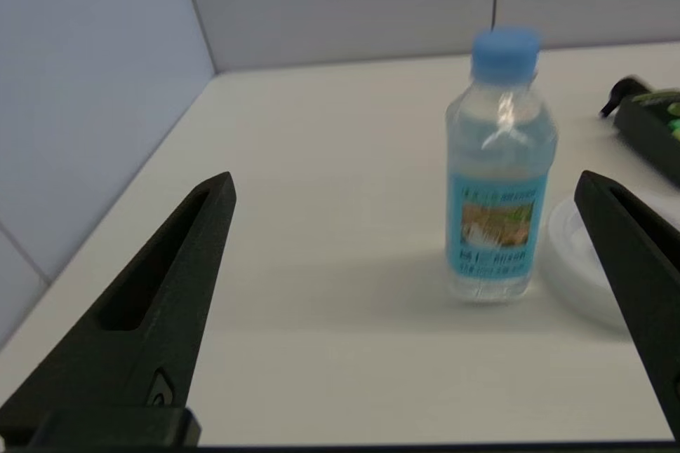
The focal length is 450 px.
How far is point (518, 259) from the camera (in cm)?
28.6
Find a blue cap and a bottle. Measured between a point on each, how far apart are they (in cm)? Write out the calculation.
Blue cap: pixel (506, 45), depth ≈ 22.7 cm
Bottle: pixel (500, 125), depth ≈ 23.7 cm
Gap in the image plane ≈ 3.9 cm
Depth gap = 23.7 - 22.7 = 1.0 cm
Distance = sqrt(gap in the image plane^2 + depth gap^2) = sqrt(3.9^2 + 1.0^2) = 4.0 cm
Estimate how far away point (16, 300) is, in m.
0.339
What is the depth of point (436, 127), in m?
0.497
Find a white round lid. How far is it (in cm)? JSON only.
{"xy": [568, 257], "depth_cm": 29.2}
